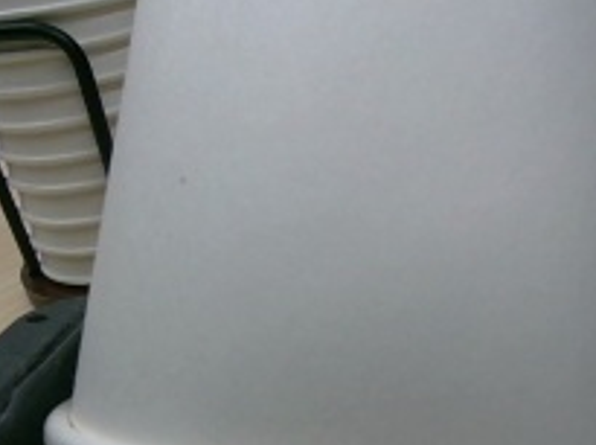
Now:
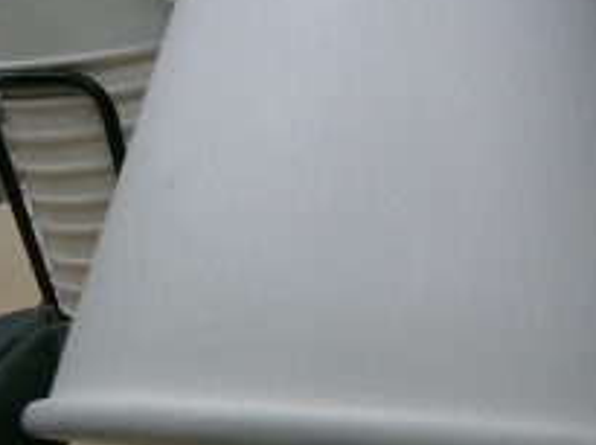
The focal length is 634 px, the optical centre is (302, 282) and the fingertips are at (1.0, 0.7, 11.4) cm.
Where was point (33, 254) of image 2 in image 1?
[11, 217]
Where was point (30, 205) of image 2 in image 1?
[5, 165]
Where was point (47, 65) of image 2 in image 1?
[14, 16]
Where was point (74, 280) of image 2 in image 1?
[54, 243]
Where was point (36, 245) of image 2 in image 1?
[14, 207]
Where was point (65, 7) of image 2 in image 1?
out of view
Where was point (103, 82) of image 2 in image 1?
[75, 34]
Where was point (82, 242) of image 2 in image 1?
[62, 204]
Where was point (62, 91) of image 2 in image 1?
[32, 44]
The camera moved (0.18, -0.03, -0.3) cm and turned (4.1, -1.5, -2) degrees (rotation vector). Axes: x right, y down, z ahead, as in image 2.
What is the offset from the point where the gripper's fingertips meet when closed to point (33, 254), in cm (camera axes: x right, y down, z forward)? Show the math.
In image 1: (11, 217)
Lens distortion: small
Without the rotation = (11, 217) rotated by (-4.1, 1.5, 2) degrees = (34, 253)
Disparity in x = 34 - 33 = 1 px, too small to triangulate
Depth by eye ≈ 30.5 cm
Right of the camera = (x - centre x) · depth / focal length = (33 - 302) · 30.5 / 634 = -12.9 cm
Down from the camera = (y - centre y) · depth / focal length = (254 - 282) · 30.5 / 634 = -1.3 cm
From the fingertips = (right, down, depth) - fingertips = (-12.9, -1.3, 30.5) - (1.0, 0.7, 11.4) = (-13.9, -2.0, 19.1) cm
Between the fingers? no
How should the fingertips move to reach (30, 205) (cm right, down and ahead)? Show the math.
In image 1: (5, 165)
Lens distortion: small
Without the rotation = (5, 165) rotated by (-4.1, 1.5, 2) degrees = (31, 203)
Disparity in y = 203 - 205 = -2 px, too small to triangulate
Depth by eye ≈ 29.1 cm
Right of the camera = (x - centre x) · depth / focal length = (30 - 302) · 29.1 / 634 = -12.5 cm
Down from the camera = (y - centre y) · depth / focal length = (205 - 282) · 29.1 / 634 = -3.5 cm
From the fingertips = (right, down, depth) - fingertips = (-12.5, -3.5, 29.1) - (1.0, 0.7, 11.4) = (-13.5, -4.2, 17.7) cm
Between the fingers? no
